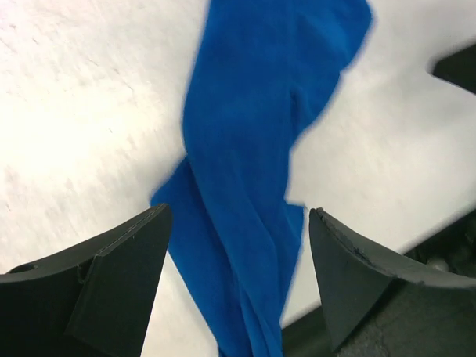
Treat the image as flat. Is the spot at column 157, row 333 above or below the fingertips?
below
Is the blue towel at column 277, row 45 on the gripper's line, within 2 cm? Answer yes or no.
no
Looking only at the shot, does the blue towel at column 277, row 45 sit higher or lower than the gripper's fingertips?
higher
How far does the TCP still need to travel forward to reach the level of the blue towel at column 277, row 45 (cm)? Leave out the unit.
20.0
